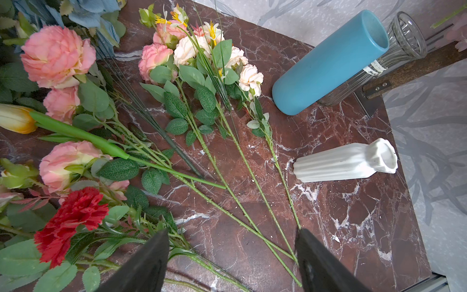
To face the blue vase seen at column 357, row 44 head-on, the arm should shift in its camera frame up.
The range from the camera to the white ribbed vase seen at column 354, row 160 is 27.6 cm.
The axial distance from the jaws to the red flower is 6.1 cm.
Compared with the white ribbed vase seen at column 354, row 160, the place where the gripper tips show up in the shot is lower.
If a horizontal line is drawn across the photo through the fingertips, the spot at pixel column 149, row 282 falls below it.
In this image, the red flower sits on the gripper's left.
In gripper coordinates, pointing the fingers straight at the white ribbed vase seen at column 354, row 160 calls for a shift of 20.7 cm right and 5.8 cm down.
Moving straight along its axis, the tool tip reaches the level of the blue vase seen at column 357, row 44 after 23.2 cm.
